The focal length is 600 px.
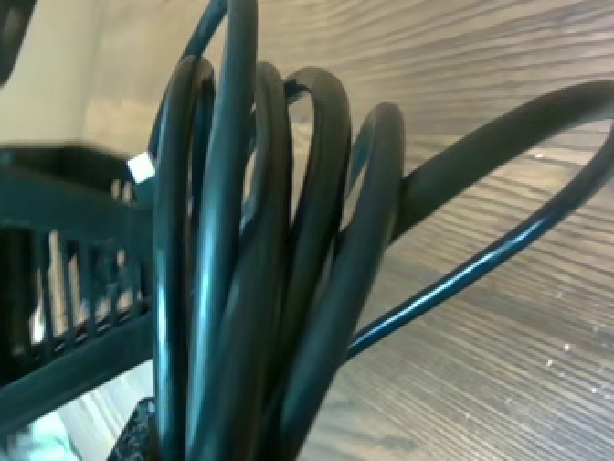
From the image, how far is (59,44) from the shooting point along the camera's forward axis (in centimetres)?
77.7

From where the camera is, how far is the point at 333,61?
419mm

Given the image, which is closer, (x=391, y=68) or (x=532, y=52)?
(x=532, y=52)

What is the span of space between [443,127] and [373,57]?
0.077 metres

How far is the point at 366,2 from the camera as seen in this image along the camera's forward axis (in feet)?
1.313

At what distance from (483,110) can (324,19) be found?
15.8cm

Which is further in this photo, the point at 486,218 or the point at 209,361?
the point at 486,218

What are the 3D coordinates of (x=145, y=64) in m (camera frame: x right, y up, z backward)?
(-0.189, 0.194, -0.669)

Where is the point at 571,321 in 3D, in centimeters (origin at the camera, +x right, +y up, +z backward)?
(11.3, -3.9, -28.3)

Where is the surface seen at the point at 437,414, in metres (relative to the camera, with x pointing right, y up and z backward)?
(0.066, -0.096, -0.327)

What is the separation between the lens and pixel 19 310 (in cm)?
12.3

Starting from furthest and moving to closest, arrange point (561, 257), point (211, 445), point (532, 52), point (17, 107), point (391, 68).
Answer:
1. point (17, 107)
2. point (391, 68)
3. point (532, 52)
4. point (561, 257)
5. point (211, 445)

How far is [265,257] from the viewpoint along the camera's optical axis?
0.269 ft

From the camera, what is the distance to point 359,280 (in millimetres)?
84

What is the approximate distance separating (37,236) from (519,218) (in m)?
0.241

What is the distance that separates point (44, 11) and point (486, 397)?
73.5 centimetres

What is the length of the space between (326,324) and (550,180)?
243mm

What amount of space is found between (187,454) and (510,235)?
0.248 metres

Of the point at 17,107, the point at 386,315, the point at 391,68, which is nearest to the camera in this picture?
the point at 386,315

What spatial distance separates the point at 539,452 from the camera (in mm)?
287

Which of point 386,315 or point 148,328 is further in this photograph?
point 386,315

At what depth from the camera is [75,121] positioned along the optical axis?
2.665 ft

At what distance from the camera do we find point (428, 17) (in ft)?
1.183
